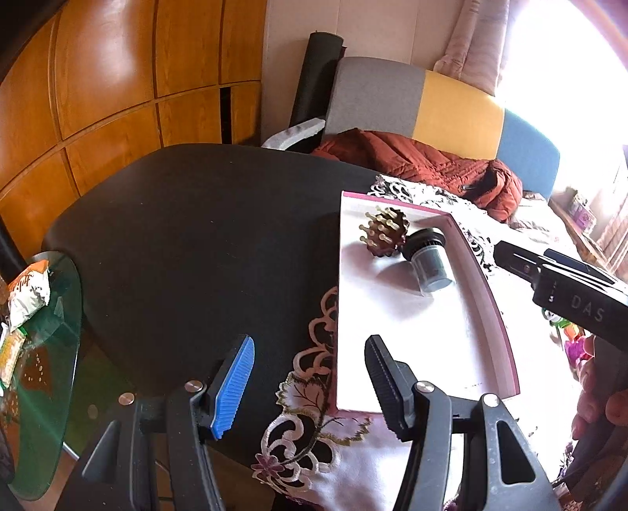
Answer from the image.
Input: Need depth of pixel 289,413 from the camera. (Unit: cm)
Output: 16.5 cm
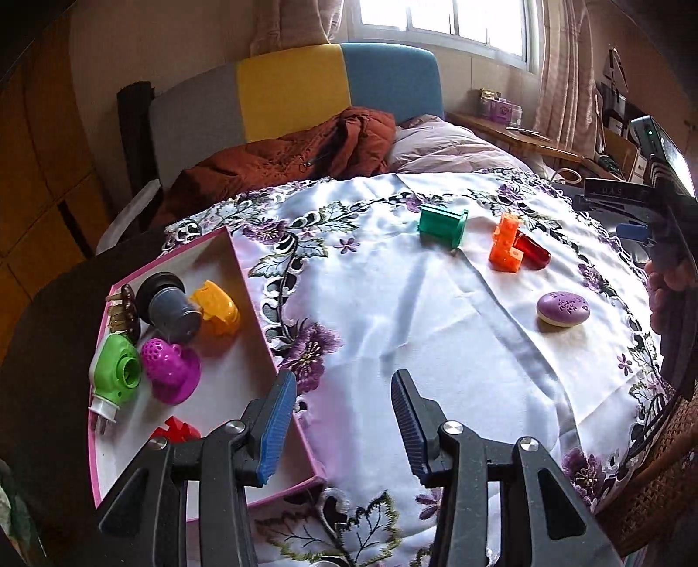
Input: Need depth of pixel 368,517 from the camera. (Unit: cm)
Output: 12.3 cm
